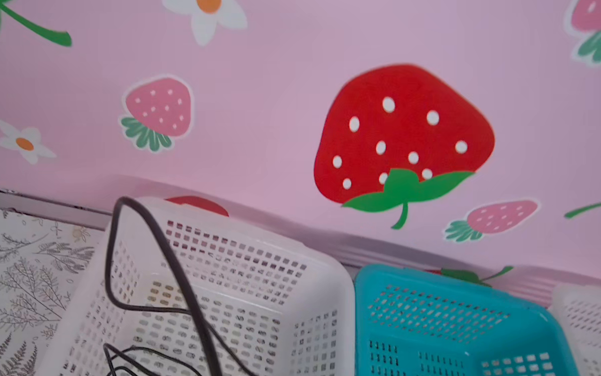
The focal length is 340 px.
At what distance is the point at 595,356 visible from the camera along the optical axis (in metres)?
0.583

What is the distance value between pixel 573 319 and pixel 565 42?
0.398 m

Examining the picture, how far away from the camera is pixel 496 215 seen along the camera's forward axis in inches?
17.97

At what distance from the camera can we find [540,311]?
1.480 feet

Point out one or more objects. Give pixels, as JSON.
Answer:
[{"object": "black cable", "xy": [198, 321]}]

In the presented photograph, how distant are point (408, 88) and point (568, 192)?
0.769 ft

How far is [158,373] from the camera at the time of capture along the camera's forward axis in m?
0.328

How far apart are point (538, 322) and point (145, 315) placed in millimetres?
468

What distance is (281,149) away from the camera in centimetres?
36.5

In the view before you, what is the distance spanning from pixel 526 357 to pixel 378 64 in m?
0.385

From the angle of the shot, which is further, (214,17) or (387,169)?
(387,169)

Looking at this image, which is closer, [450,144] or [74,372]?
[74,372]

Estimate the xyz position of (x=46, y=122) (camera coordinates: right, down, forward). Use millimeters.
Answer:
(-265, -66, 318)

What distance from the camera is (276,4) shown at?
26.2 cm

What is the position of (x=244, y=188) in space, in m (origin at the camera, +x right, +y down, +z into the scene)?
(-0.071, 0.002, 0.407)

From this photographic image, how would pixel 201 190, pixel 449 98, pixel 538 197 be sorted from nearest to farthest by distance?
pixel 449 98 < pixel 201 190 < pixel 538 197

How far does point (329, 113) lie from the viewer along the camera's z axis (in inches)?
13.21

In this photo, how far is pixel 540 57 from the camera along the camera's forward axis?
310 millimetres
